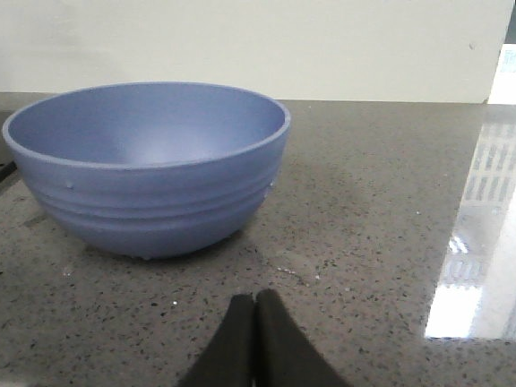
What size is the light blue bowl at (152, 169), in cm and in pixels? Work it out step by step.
Real size ≈ 12.2 cm
Edges: (20, 170), (277, 170)
Size in the image = 277 − 20 = 257 px
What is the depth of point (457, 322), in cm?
20.9
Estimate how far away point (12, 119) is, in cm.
22.9
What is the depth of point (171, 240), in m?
0.21
